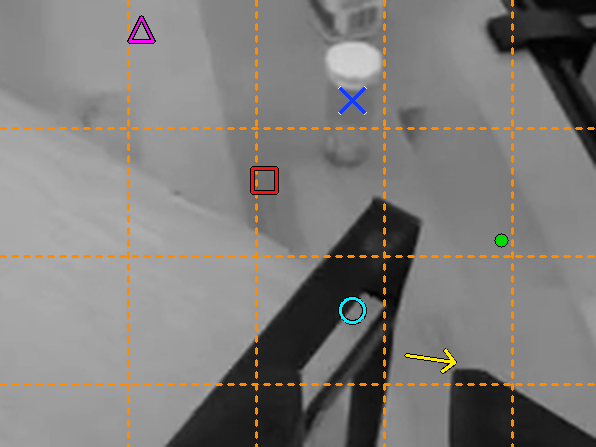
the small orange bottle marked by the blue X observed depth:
0.409 metres
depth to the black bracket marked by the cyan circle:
0.173 metres
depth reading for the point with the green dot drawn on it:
0.415 metres
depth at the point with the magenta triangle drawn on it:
0.513 metres
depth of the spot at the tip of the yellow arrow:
0.369 metres
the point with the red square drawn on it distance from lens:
0.435 metres
